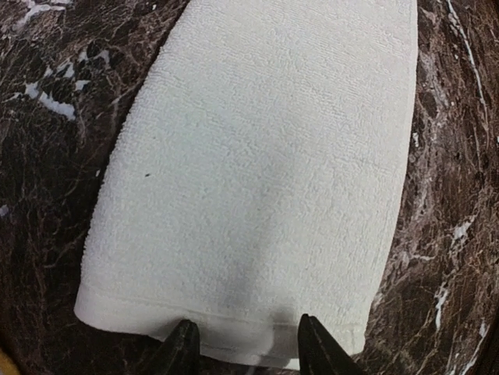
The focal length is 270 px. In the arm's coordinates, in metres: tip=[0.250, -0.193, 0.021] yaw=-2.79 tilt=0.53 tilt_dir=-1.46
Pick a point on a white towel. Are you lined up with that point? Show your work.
White towel: at (246, 210)
Going straight down, the gripper lands at: (247, 324)
Gap right in the image ≈ 0.000 m
Gap up in the image ≈ 0.047 m
Image right, in the arm's axes = (cos(yaw), sin(yaw)) = (cos(-2.79), sin(-2.79)) = (-0.939, -0.344)
Image up, in the arm's axes = (-sin(yaw), cos(yaw)) = (0.344, -0.939)
Move = gap right · image right + gap up · image up = 0.000 · (-0.939, -0.344) + 0.047 · (0.344, -0.939) = (0.016, -0.044) m
Goal = tip + move = (0.250, -0.193) + (0.016, -0.044) = (0.266, -0.237) m
Distance to move = √(0.016² + (-0.044)²) = 0.047 m
Lined up (within 0.02 m)? 0.047 ≥ 0.02, so no
